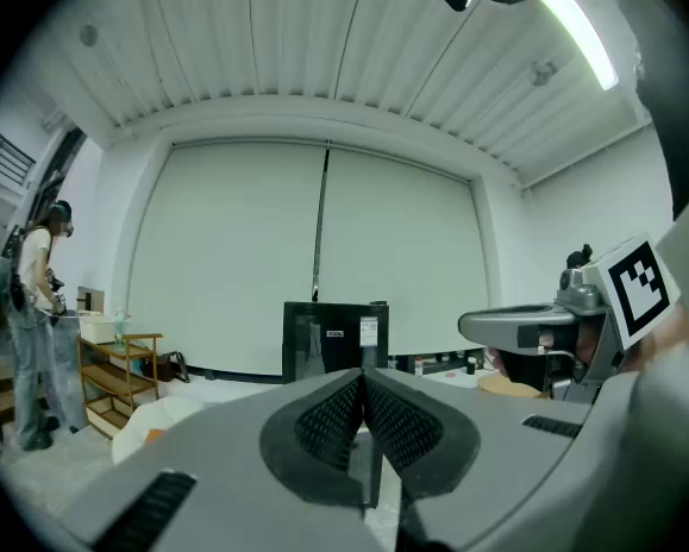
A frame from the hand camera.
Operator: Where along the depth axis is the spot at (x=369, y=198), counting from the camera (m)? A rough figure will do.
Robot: 1.6 m, roughly.
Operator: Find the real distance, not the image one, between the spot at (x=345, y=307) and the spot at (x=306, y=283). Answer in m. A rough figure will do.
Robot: Roughly 0.8 m.
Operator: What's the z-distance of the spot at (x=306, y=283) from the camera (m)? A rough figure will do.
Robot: I'd say 1.3 m.
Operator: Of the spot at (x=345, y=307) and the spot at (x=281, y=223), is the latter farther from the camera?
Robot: Yes
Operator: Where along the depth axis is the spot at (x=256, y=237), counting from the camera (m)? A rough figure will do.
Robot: Roughly 1.3 m from the viewpoint.
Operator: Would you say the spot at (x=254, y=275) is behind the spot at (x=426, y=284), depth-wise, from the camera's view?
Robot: No
